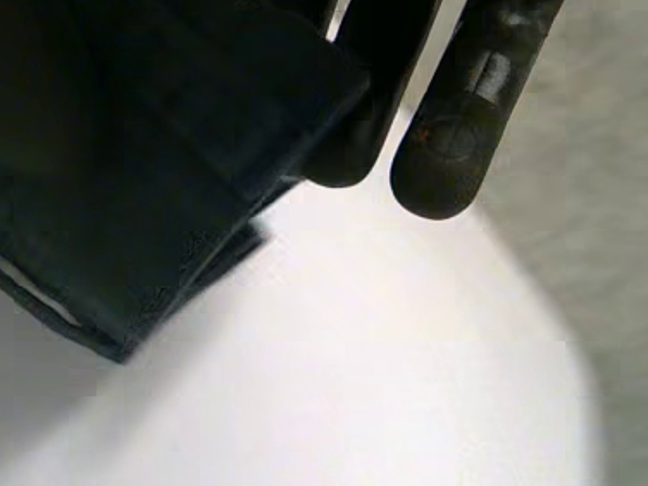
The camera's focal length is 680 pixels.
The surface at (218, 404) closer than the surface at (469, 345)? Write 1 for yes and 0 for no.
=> 1
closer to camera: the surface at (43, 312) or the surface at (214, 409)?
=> the surface at (43, 312)
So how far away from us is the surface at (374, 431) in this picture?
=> around 33.7 centimeters
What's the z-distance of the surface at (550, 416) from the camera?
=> around 54.3 centimeters
